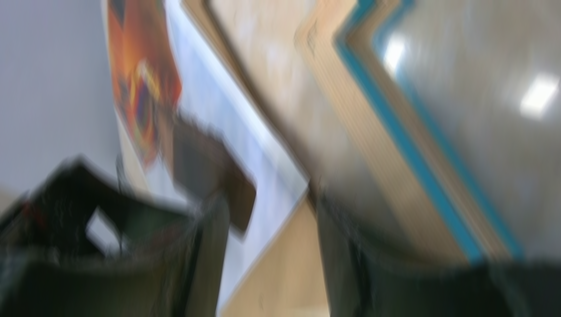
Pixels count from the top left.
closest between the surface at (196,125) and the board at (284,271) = board at (284,271)
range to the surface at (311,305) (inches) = 6.7
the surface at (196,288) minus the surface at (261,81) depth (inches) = -3.0
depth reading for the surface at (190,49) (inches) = 8.4
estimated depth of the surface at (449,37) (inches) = 3.4
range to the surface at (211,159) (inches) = 9.0
